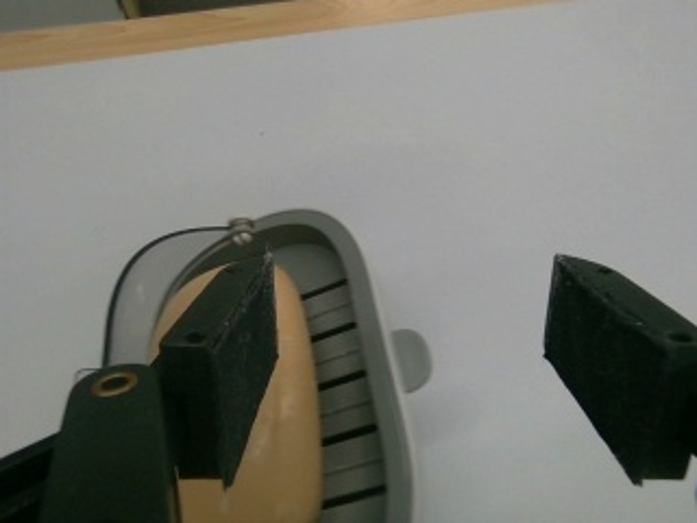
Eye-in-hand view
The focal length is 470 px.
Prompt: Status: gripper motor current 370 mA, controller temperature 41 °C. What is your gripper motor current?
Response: 370 mA

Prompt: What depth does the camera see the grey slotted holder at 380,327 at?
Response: ~15.8 centimeters

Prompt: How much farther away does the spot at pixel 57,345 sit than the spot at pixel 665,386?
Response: ~13.0 centimeters

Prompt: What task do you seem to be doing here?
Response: Reaching for a soap dish or its bar

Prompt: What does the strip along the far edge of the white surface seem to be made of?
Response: Light-coloured wood

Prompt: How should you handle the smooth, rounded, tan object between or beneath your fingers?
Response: Grip it gently but securely, as its smooth surface could slip or get dented.

